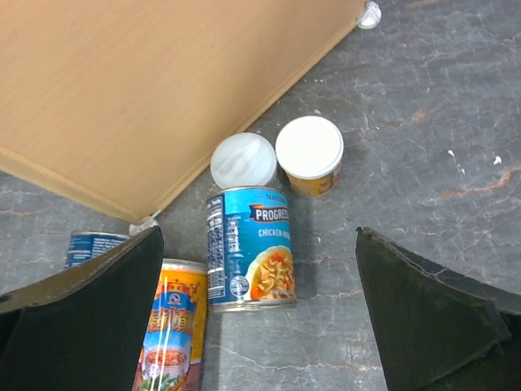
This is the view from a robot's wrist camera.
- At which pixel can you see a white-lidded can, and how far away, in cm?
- <309, 150>, 34 centimeters
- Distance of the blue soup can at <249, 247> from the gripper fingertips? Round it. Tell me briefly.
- Looks like 16 centimeters.
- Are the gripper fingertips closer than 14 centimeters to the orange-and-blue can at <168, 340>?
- no
